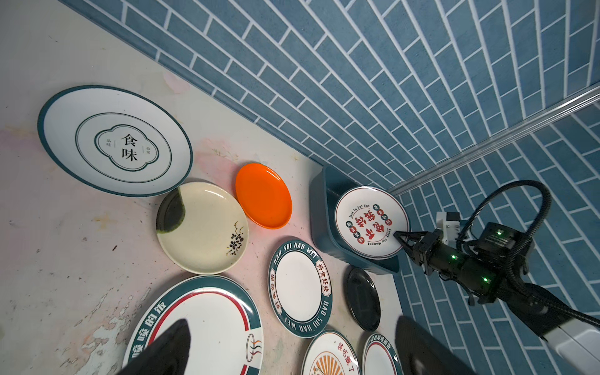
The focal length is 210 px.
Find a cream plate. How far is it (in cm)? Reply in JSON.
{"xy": [201, 217], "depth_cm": 36.7}
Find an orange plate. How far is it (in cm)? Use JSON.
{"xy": [261, 189], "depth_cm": 48.5}
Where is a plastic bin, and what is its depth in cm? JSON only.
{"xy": [326, 240], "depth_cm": 49.9}
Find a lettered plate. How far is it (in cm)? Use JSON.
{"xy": [115, 141], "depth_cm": 32.4}
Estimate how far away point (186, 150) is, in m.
0.39
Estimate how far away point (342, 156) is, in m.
0.74
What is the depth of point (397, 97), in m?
0.56
